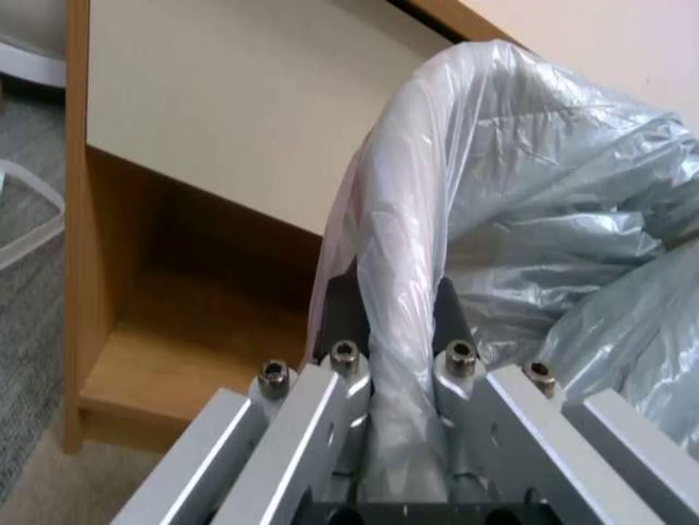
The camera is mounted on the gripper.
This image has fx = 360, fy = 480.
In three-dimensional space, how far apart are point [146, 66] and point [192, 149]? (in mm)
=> 48 mm
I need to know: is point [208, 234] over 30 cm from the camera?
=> yes
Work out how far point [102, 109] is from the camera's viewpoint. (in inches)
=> 9.7 in
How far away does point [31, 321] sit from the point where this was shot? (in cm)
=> 46.8 cm
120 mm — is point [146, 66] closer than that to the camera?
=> no
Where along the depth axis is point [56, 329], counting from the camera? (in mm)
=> 473 mm
